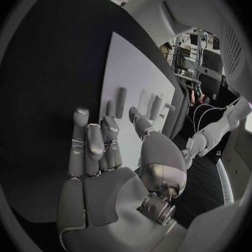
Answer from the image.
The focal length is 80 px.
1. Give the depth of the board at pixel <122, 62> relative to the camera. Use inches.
5.0 inches
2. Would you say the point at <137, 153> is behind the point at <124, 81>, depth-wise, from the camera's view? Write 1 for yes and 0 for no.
1
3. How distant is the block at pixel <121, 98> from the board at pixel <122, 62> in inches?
2.3 inches
